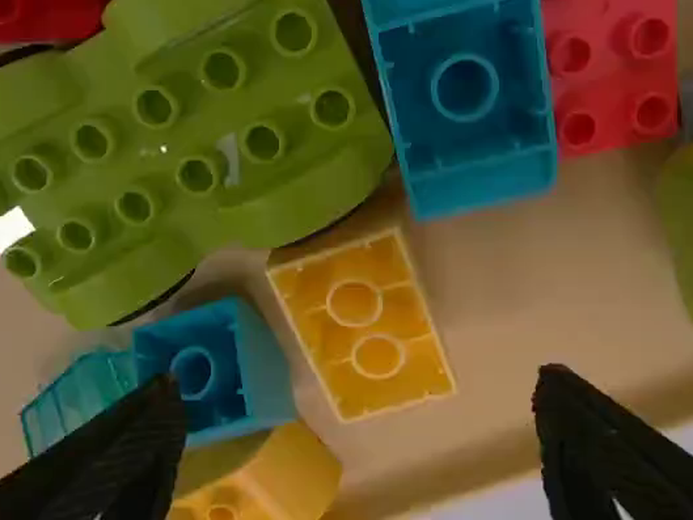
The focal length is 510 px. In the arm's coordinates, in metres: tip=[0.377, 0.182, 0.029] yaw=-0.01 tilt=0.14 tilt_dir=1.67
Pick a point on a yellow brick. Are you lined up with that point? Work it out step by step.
Yellow brick: at (360, 321)
Where the gripper would land: (362, 314)
Error right in the picture ≈ 0.000 m
Error up in the picture ≈ -0.002 m
Picture right, in the arm's axes = (cos(yaw), sin(yaw)) = (cos(-0.01), sin(-0.01)) = (1.000, -0.010)
Picture up, in the arm's axes = (-sin(yaw), cos(yaw)) = (0.010, 1.000)
Move = error right · picture right + error up · picture up = 0.000 · (1.000, -0.010) + (-0.002) · (0.010, 1.000) = (0.000, -0.002) m
Target = tip + move = (0.377, 0.182) + (0.000, -0.002) = (0.377, 0.180) m
Distance to move = √(0.000² + (-0.002)²) = 0.002 m
Lined up (within 0.02 m)? 0.002 < 0.02, so yes
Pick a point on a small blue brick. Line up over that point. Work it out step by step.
Small blue brick: at (223, 370)
Where the gripper would land: (362, 314)
Error right in the picture ≈ -0.037 m
Error up in the picture ≈ -0.019 m
Picture right, in the arm's axes = (cos(yaw), sin(yaw)) = (cos(-0.01), sin(-0.01)) = (1.000, -0.010)
Picture up, in the arm's axes = (-sin(yaw), cos(yaw)) = (0.010, 1.000)
Move = error right · picture right + error up · picture up = -0.037 · (1.000, -0.010) + (-0.019) · (0.010, 1.000) = (-0.037, -0.019) m
Target = tip + move = (0.377, 0.182) + (-0.037, -0.019) = (0.340, 0.163) m
Distance to move = √((-0.037)² + (-0.019)²) = 0.042 m
Lined up before the move (within 0.02 m)? 0.042 ≥ 0.02, so no
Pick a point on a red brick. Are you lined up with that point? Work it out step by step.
Red brick: at (603, 16)
Where the gripper would land: (362, 314)
Error right in the picture ≈ 0.051 m
Error up in the picture ≈ 0.067 m
Picture right, in the arm's axes = (cos(yaw), sin(yaw)) = (cos(-0.01), sin(-0.01)) = (1.000, -0.010)
Picture up, in the arm's axes = (-sin(yaw), cos(yaw)) = (0.010, 1.000)
Move = error right · picture right + error up · picture up = 0.051 · (1.000, -0.010) + 0.067 · (0.010, 1.000) = (0.052, 0.066) m
Target = tip + move = (0.377, 0.182) + (0.052, 0.066) = (0.429, 0.248) m
Distance to move = √(0.052² + 0.066²) = 0.084 m
Lined up (within 0.02 m)? 0.084 ≥ 0.02, so no
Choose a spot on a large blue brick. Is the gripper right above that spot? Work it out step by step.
Large blue brick: at (459, 63)
Where the gripper would land: (362, 314)
Error right in the picture ≈ 0.021 m
Error up in the picture ≈ 0.057 m
Picture right, in the arm's axes = (cos(yaw), sin(yaw)) = (cos(-0.01), sin(-0.01)) = (1.000, -0.010)
Picture up, in the arm's axes = (-sin(yaw), cos(yaw)) = (0.010, 1.000)
Move = error right · picture right + error up · picture up = 0.021 · (1.000, -0.010) + 0.057 · (0.010, 1.000) = (0.022, 0.057) m
Target = tip + move = (0.377, 0.182) + (0.022, 0.057) = (0.399, 0.239) m
Distance to move = √(0.022² + 0.057²) = 0.061 m
Lined up (within 0.02 m)? 0.061 ≥ 0.02, so no
